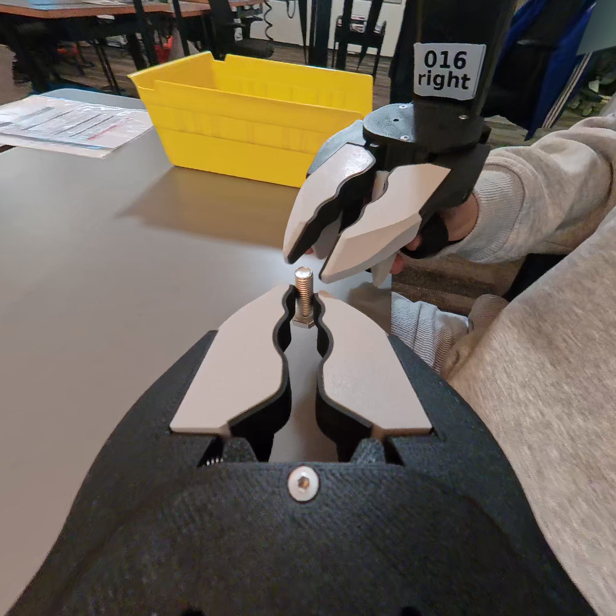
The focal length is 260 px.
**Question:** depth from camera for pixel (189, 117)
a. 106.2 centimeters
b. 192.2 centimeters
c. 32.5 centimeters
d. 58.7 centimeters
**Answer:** c. 32.5 centimeters

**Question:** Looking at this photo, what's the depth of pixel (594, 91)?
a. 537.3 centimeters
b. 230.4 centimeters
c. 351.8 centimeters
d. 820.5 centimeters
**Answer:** c. 351.8 centimeters

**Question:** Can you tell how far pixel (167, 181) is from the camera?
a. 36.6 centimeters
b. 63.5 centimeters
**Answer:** a. 36.6 centimeters

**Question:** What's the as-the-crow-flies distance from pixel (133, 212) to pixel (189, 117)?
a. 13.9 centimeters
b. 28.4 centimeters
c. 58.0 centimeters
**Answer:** a. 13.9 centimeters

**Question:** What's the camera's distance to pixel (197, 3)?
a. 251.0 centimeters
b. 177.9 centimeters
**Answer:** a. 251.0 centimeters

